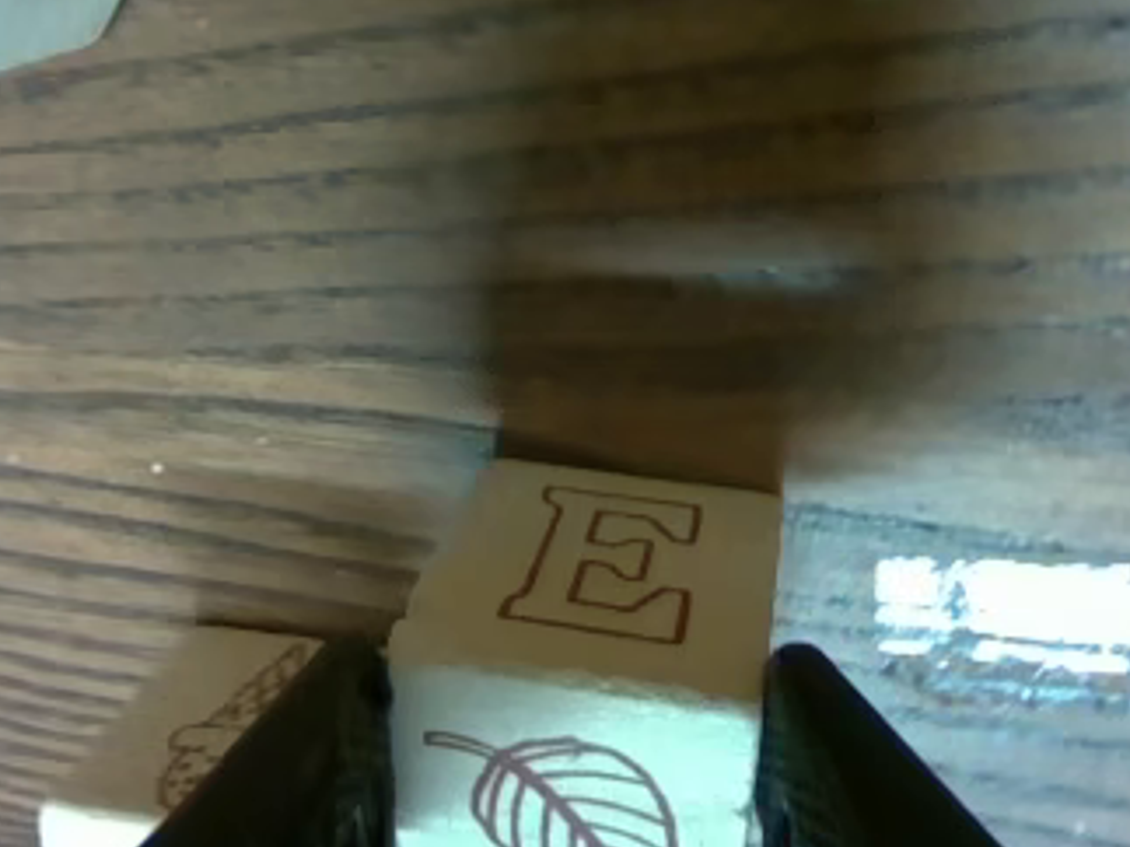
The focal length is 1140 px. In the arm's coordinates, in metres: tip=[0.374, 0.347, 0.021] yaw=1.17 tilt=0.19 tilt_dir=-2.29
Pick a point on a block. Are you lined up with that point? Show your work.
Block: at (582, 642)
Spot straight below the gripper: (603, 698)
Error right in the image ≈ -0.001 m
Error up in the image ≈ 0.006 m
Image right, in the arm's axes = (cos(yaw), sin(yaw)) = (cos(1.17), sin(1.17)) = (0.390, 0.921)
Image up, in the arm's axes = (-sin(yaw), cos(yaw)) = (-0.921, 0.390)
Move = error right × image right + error up × image up = -0.001 × (0.390, 0.921) + 0.006 × (-0.921, 0.390) = (-0.006, 0.001) m
Target = tip + move = (0.374, 0.347) + (-0.006, 0.001) = (0.368, 0.348) m
Distance to move = √((-0.006)² + 0.001²) = 0.006 m
Lined up (within 0.02 m)? 0.006 < 0.02, so yes
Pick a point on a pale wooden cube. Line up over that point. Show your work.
Pale wooden cube: at (232, 670)
Spot straight below the gripper: (603, 698)
Error right in the image ≈ -0.046 m
Error up in the image ≈ -0.020 m (as if seen from straight overhead; perspective puts the point's pixel above the landing spot)
Image right, in the arm's axes = (cos(yaw), sin(yaw)) = (cos(1.17), sin(1.17)) = (0.390, 0.921)
Image up, in the arm's axes = (-sin(yaw), cos(yaw)) = (-0.921, 0.390)
Move = error right × image right + error up × image up = -0.046 × (0.390, 0.921) + (-0.020) × (-0.921, 0.390) = (0.000, -0.050) m
Target = tip + move = (0.374, 0.347) + (0.000, -0.050) = (0.374, 0.297) m
Distance to move = √(0.000² + (-0.050)²) = 0.050 m
Already lined up (within 0.02 m)? 0.050 ≥ 0.02, so no
